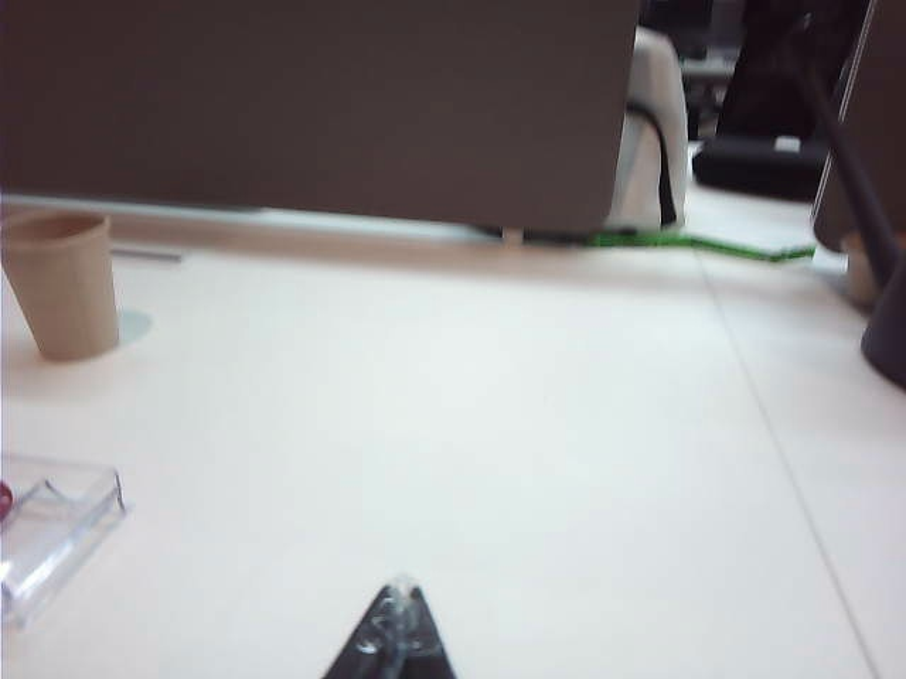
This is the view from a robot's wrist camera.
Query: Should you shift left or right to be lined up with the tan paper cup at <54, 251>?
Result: left
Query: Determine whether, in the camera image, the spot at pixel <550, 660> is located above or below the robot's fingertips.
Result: below
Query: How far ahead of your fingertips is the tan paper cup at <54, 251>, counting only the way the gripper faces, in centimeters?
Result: 32.8 centimeters
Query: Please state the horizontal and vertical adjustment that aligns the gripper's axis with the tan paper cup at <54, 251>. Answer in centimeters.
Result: left 26.7 centimeters, down 9.3 centimeters
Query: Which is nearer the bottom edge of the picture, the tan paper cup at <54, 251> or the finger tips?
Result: the finger tips
